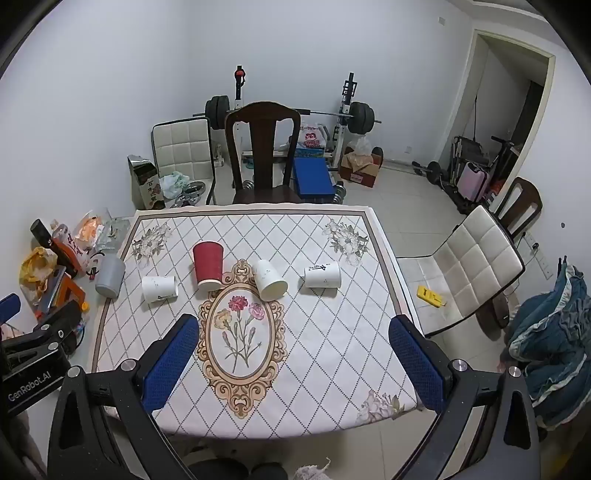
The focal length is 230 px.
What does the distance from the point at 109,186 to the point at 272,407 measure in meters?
1.162

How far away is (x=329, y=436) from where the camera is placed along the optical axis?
2.839 ft

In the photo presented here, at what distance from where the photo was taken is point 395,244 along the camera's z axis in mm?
1771

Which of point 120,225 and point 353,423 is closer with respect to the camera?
point 353,423

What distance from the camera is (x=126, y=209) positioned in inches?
39.96

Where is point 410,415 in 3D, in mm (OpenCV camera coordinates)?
(675, 947, 918)

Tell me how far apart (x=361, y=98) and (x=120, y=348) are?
8.792 feet

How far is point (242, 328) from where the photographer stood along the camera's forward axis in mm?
522

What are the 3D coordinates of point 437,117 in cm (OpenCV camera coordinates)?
(181.3, -166.9, 205.9)

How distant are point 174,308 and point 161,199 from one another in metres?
0.911

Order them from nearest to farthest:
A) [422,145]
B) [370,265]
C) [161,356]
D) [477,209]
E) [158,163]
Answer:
[161,356] → [370,265] → [477,209] → [158,163] → [422,145]

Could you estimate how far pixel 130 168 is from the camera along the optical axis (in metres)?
0.992

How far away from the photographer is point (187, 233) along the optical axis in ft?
2.293

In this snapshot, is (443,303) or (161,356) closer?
(161,356)

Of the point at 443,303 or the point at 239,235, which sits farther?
the point at 443,303

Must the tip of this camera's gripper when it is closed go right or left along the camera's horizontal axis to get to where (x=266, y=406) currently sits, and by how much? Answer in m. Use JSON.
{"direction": "left", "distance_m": 0.059}

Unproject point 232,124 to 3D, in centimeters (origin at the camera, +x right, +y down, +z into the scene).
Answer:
(-34.3, -71.2, 110.4)

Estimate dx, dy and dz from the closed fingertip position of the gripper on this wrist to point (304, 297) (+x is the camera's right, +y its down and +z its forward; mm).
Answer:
(28, 84, 462)

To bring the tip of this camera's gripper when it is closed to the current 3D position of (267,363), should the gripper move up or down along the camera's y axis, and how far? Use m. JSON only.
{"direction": "down", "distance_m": 0.220}

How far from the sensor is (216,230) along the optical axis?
0.717 metres

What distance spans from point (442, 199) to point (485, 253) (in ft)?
6.483

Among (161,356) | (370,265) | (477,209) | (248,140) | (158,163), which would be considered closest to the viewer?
(161,356)

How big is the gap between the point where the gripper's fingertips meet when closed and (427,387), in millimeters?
83

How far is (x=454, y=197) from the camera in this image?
2318mm

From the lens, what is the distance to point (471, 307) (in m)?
0.829

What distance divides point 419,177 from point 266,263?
9.539ft

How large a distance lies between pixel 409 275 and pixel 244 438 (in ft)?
3.315
